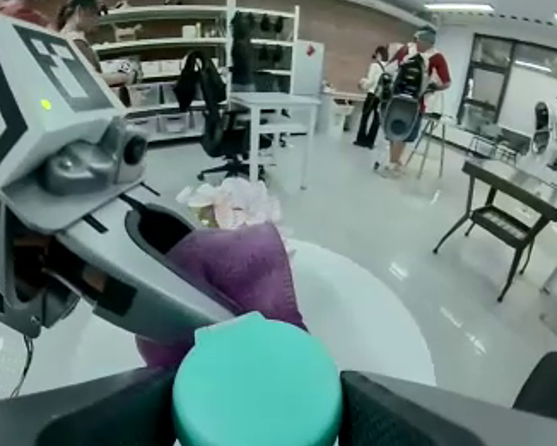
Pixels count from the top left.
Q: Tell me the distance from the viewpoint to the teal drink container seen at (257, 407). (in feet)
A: 0.2 ft
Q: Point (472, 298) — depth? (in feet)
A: 4.4 ft
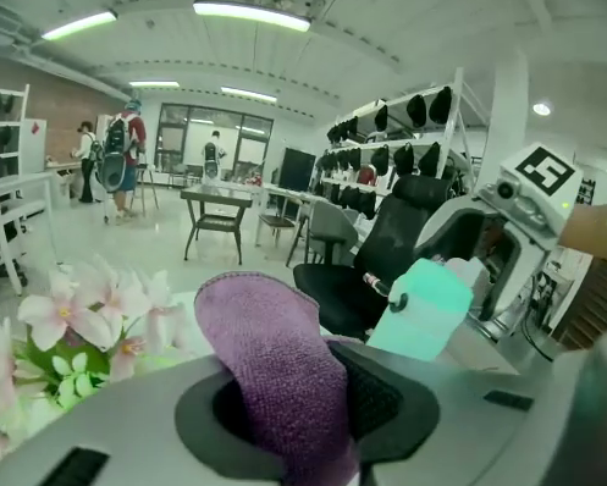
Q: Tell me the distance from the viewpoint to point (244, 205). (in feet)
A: 5.1 ft
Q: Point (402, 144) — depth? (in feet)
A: 4.1 ft
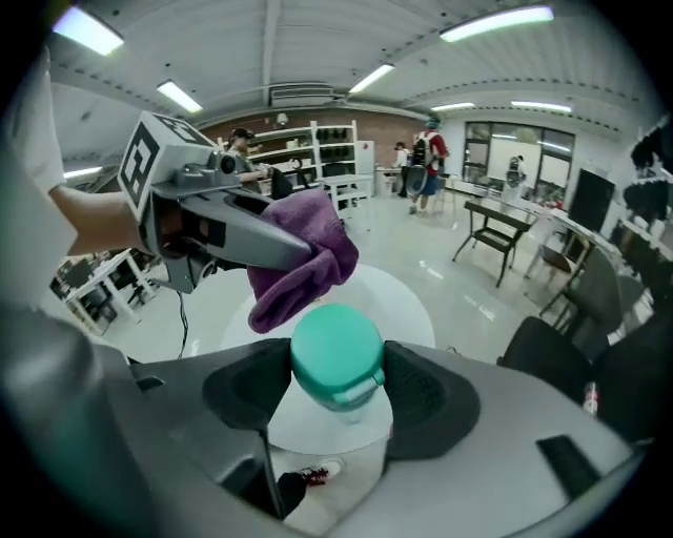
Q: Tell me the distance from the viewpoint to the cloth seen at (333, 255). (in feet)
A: 0.4 ft
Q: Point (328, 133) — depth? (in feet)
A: 10.3 ft
